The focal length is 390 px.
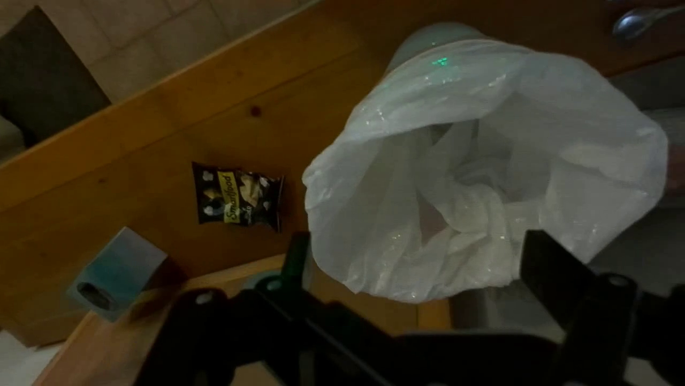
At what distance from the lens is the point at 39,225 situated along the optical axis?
0.891 metres

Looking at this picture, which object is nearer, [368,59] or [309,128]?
[368,59]

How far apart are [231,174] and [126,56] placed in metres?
1.252

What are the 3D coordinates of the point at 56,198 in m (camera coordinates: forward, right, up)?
(0.835, -0.611, -0.006)

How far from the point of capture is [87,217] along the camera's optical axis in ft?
2.789

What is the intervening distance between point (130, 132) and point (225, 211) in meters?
0.222

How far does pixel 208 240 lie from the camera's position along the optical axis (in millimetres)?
828

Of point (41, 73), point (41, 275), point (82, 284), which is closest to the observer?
point (82, 284)

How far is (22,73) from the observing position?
1.713m

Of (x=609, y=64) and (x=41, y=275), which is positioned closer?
(x=609, y=64)

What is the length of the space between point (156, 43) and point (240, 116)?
1.154m

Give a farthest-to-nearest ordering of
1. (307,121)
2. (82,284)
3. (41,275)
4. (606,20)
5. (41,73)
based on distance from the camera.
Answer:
(41,73) > (41,275) > (82,284) > (307,121) > (606,20)

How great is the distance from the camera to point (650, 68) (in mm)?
515

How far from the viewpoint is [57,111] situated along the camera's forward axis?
70.33 inches

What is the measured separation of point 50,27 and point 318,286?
1.669 m

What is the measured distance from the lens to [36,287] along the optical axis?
1.024 meters

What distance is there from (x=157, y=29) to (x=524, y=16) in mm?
1449

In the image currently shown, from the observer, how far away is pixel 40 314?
1.091m

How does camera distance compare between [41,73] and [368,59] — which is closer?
[368,59]

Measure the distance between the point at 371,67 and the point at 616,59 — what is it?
325 millimetres

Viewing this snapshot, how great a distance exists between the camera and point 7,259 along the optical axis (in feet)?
3.209

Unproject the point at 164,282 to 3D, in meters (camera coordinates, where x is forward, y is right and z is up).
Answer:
(0.929, -0.427, -0.206)

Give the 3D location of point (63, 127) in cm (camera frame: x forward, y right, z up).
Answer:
(182.3, -130.5, 31.6)
